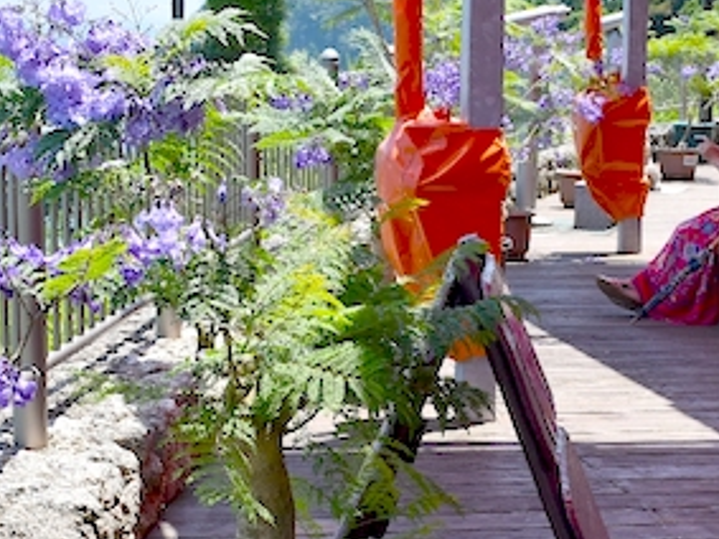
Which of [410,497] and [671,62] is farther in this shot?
[671,62]

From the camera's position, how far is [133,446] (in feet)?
17.4

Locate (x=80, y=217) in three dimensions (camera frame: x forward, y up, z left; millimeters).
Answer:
(5907, 148, 796)

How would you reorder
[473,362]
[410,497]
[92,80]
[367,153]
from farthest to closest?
[367,153]
[473,362]
[410,497]
[92,80]

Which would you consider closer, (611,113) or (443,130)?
(443,130)

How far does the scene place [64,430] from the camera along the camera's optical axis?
526 centimetres

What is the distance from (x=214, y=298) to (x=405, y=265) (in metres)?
3.29

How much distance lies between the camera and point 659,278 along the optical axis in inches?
368

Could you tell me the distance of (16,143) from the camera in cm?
446

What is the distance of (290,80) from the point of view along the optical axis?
5052mm

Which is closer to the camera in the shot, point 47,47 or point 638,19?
point 47,47

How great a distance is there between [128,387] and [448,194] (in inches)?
122

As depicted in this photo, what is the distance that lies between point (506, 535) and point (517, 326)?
165cm

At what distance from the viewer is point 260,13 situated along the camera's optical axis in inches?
1923

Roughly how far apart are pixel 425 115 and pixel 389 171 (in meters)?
0.23

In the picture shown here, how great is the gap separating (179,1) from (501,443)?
4017 cm

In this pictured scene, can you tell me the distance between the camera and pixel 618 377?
7.83 metres

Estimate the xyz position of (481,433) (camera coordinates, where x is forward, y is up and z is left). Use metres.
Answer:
(6.80, -0.55, -0.41)

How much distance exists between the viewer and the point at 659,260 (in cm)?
937

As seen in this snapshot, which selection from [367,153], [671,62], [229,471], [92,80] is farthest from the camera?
[671,62]

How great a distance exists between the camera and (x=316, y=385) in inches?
132

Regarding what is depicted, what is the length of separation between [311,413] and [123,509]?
1.45 metres

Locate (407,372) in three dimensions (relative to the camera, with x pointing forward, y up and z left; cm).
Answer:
(355, -18, -8)
